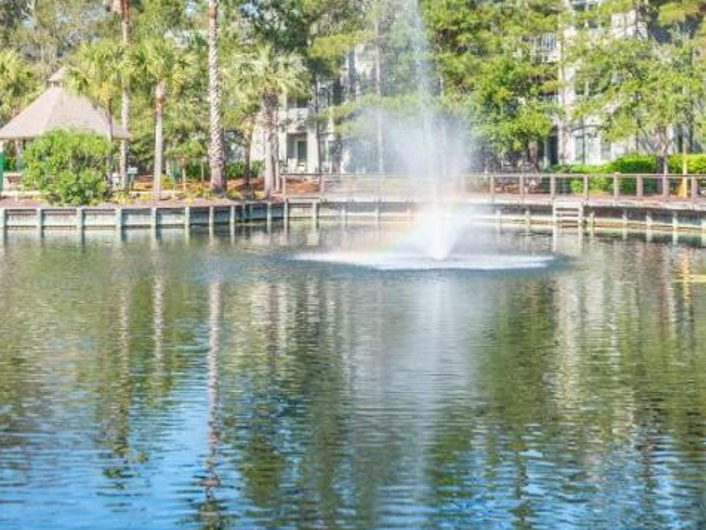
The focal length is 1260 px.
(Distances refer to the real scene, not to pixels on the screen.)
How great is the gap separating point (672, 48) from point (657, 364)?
4297 centimetres

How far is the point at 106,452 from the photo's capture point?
44.7 ft

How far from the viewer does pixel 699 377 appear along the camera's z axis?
752 inches

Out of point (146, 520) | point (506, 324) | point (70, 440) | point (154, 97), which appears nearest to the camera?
point (146, 520)

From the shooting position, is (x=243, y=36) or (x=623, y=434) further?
(x=243, y=36)

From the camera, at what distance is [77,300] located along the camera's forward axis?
2786cm

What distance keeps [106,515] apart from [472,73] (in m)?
53.9

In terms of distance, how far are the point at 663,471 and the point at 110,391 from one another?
7368 millimetres

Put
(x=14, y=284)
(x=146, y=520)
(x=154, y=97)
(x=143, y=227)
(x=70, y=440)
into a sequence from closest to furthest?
(x=146, y=520) → (x=70, y=440) → (x=14, y=284) → (x=143, y=227) → (x=154, y=97)

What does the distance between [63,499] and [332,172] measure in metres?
63.5

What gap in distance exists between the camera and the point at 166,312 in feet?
85.2

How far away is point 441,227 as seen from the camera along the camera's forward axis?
169 feet

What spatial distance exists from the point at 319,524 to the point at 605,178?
4805 centimetres

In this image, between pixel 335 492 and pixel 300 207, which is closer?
pixel 335 492

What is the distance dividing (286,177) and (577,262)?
1498 inches

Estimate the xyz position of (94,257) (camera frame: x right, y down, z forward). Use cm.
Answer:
(-827, -21, 3986)

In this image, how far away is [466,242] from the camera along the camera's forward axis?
4701cm

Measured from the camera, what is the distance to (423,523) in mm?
11377

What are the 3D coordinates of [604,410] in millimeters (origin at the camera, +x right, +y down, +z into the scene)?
(3061, 1765, 16560)

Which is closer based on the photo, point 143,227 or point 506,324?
point 506,324

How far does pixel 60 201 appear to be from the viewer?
5387 cm

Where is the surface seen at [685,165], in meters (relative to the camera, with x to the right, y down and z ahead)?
(14.95, -4.65, 59.97)

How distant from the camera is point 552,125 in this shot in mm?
65881
